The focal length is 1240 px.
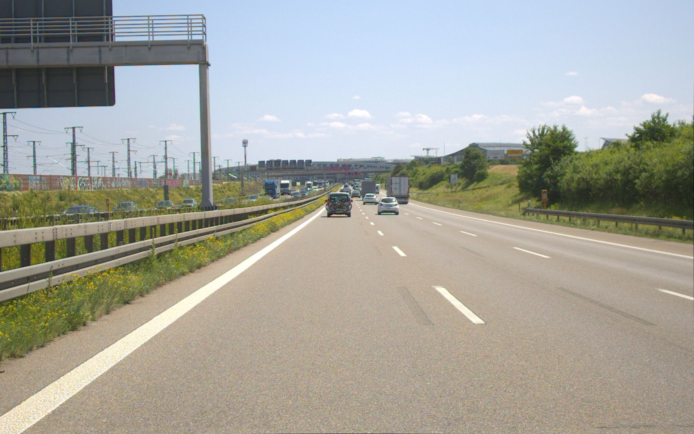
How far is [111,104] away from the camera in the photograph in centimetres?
4893

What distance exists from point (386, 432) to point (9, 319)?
5.46 meters

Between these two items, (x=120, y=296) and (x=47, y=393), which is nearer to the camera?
(x=47, y=393)

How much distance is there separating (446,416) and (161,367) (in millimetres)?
3398

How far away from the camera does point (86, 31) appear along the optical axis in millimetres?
48552

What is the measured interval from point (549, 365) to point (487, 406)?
2444mm

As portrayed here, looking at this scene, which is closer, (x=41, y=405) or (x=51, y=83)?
(x=41, y=405)

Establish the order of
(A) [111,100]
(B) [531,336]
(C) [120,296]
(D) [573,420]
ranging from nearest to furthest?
(D) [573,420] → (B) [531,336] → (C) [120,296] → (A) [111,100]

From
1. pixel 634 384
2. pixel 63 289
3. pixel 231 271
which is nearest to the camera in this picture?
pixel 634 384

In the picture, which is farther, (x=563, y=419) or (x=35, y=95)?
(x=35, y=95)

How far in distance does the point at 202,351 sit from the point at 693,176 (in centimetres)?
6659

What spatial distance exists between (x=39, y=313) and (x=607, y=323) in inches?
276

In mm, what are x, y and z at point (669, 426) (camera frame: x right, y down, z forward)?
(2253, 1469, 8583)

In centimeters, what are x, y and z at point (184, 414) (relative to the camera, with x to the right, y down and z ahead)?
(-115, 143, 887)

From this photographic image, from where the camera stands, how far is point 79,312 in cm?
1393

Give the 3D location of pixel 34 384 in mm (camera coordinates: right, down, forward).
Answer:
(-2557, 1404, 10208)

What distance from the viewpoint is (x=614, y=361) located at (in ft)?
39.0

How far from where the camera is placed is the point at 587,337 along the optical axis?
13870 millimetres

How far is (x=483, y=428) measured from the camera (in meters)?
8.37

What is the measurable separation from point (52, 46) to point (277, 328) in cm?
3521

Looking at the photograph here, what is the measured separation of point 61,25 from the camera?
47.5m

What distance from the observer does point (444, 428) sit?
8.38 metres

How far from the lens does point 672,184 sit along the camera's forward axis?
79022 mm
